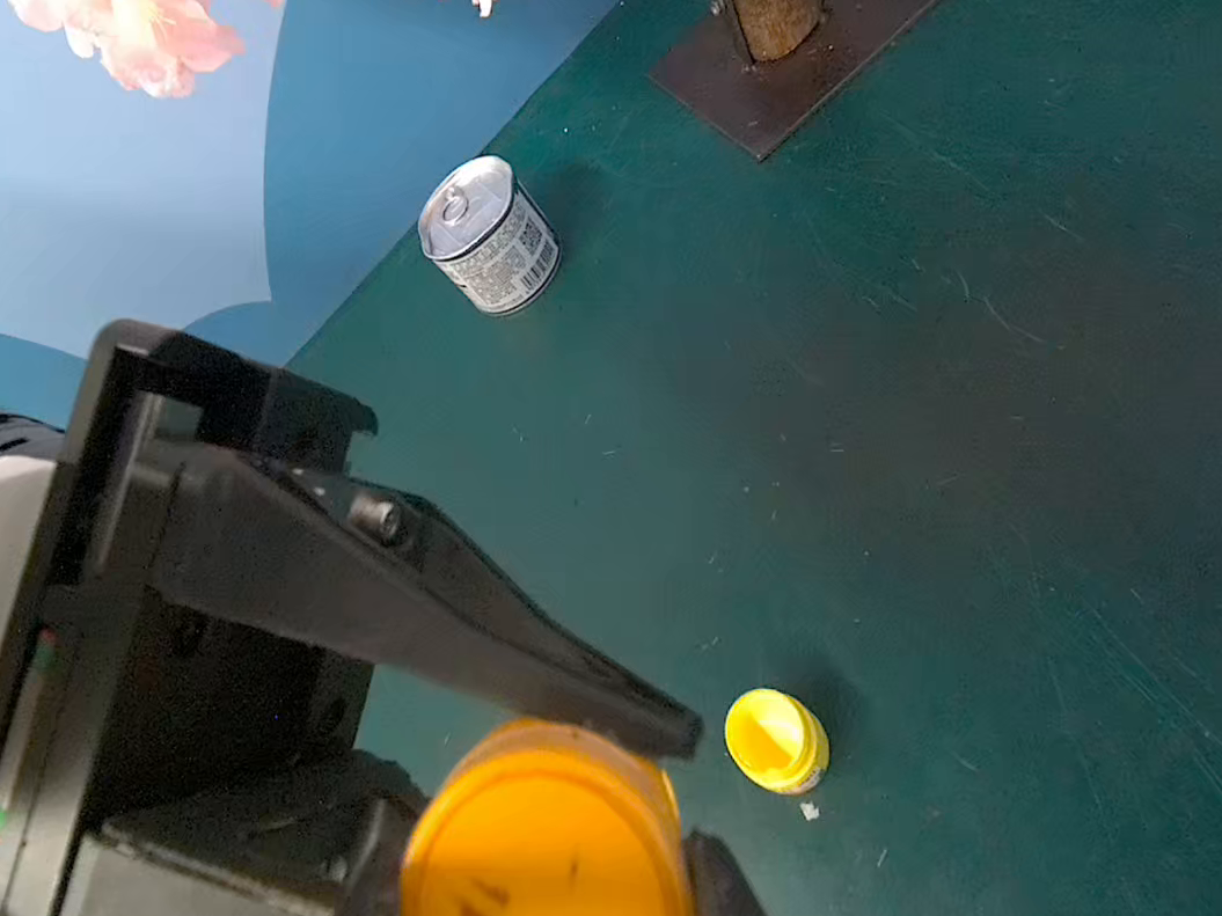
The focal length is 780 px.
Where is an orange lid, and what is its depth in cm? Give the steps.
Location: (548, 903)
Edge pixels: (402, 908), (693, 908)
Size in pixels = 693 - 402 = 291 px
Actual size ~ 3.1 cm
Distance from the camera = focal length * actual size / size in pixels = 780 * 3.1 / 291 = 8.3 cm
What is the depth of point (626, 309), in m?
0.474
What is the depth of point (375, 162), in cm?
63.5
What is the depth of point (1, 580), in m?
0.121
